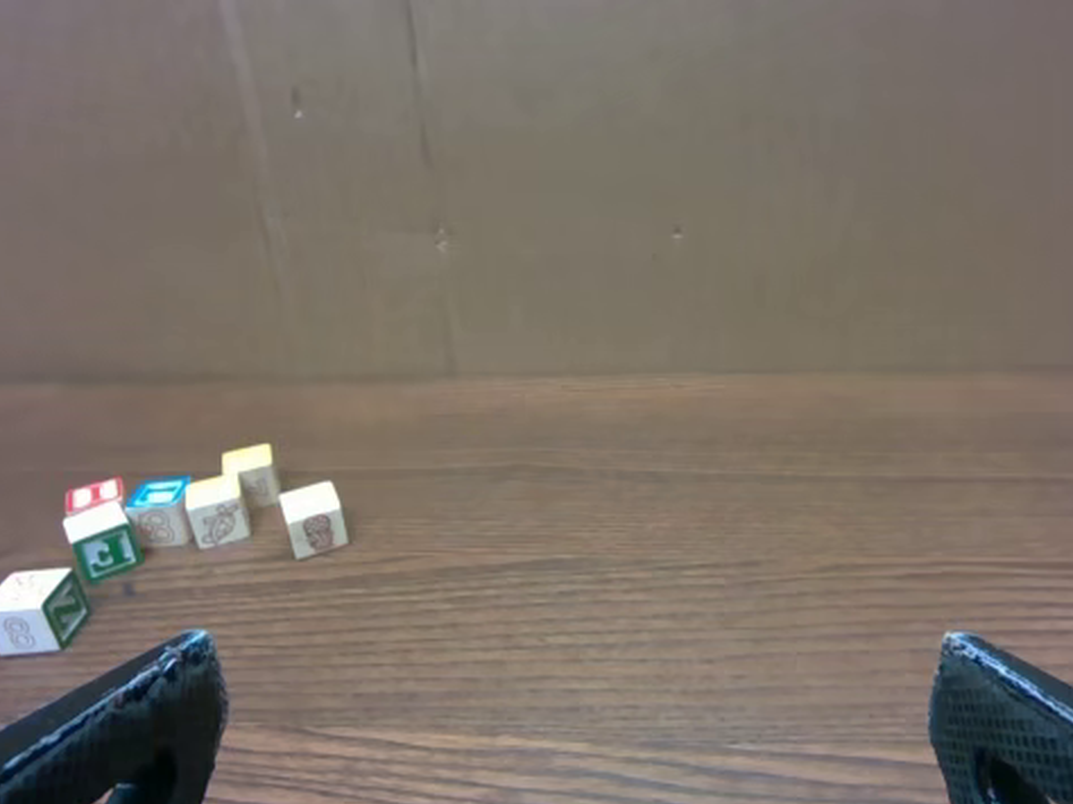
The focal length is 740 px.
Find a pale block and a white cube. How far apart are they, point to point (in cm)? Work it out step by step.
Pale block: pixel (213, 494), depth ≈ 43.6 cm
White cube: pixel (32, 612), depth ≈ 35.4 cm
Offset in the image plane ≈ 6.8 cm
Depth offset = 43.6 - 35.4 = 8.2 cm
Distance = sqrt(offset in the image plane^2 + depth offset^2) = sqrt(6.8^2 + 8.2^2) = 10.7 cm
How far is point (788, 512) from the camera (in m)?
0.438
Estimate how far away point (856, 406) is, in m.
0.558
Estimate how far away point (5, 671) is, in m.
0.357
